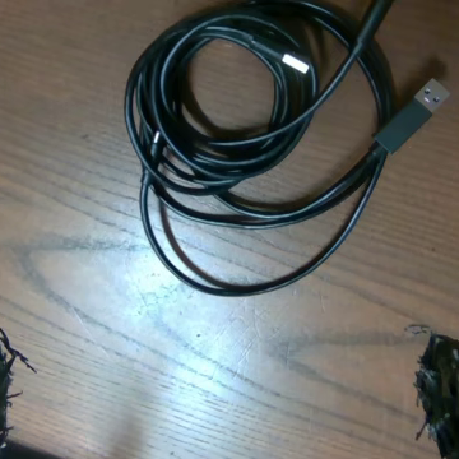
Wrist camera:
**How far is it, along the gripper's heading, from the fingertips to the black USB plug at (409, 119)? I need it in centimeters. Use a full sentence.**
The forward offset of the black USB plug at (409, 119) from the gripper's fingertips along the gripper's axis is 14.2 centimeters.

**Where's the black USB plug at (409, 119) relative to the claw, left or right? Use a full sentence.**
With the gripper as reference, the black USB plug at (409, 119) sits to the right.

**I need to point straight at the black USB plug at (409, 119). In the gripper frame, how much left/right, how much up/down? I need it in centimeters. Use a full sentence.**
In the gripper's own frame, pointing the fingers straight at the black USB plug at (409, 119) calls for a shift of 10.4 centimeters right and 3.4 centimeters up.

